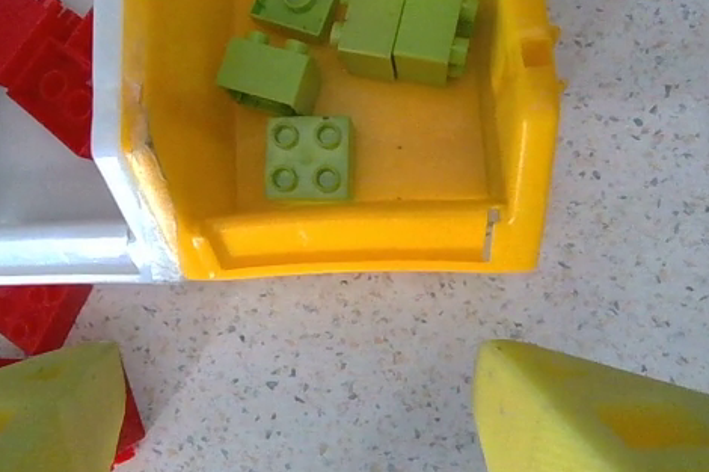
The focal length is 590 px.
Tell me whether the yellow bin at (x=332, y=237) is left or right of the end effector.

right

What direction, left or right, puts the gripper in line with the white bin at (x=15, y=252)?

left

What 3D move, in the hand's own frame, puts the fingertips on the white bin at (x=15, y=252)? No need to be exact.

left 0.11 m / down 0.06 m / forward 0.11 m

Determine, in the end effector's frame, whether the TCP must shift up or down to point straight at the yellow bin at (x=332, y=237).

down

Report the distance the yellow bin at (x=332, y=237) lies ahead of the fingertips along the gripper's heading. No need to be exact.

about 0.09 m

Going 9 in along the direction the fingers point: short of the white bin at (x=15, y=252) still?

no

